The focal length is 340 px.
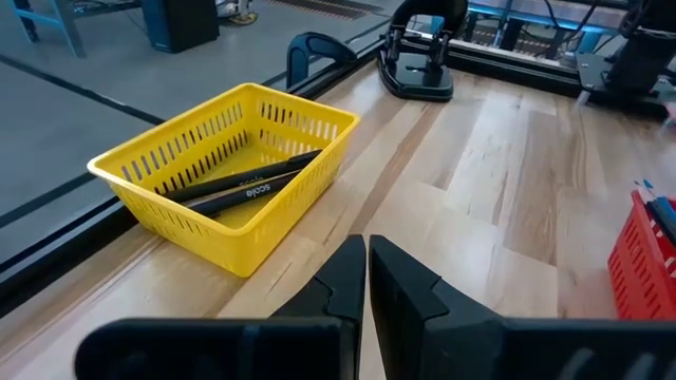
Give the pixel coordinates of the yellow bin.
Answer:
(228,168)

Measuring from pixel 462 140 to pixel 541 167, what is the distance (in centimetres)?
8.2

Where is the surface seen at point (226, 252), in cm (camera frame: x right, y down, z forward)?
(-6.3, 3.3, 19.1)

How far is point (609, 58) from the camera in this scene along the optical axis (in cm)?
55.8

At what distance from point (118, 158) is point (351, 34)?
12.561 ft

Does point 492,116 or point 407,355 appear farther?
point 492,116

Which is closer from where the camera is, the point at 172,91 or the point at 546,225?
the point at 546,225

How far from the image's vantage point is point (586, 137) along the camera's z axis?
0.40 m

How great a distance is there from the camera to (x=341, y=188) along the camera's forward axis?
0.945ft

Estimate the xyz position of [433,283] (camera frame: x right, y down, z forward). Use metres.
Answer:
(0.020, 0.019, 0.072)

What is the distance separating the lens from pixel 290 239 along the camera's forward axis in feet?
0.79

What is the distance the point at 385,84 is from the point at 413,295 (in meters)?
0.44

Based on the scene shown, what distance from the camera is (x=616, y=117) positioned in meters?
0.46

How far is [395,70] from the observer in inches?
19.18

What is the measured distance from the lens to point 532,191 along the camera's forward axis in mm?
309

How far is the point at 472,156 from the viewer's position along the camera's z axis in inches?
13.63

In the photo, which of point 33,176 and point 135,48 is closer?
point 33,176

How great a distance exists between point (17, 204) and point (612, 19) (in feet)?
7.77
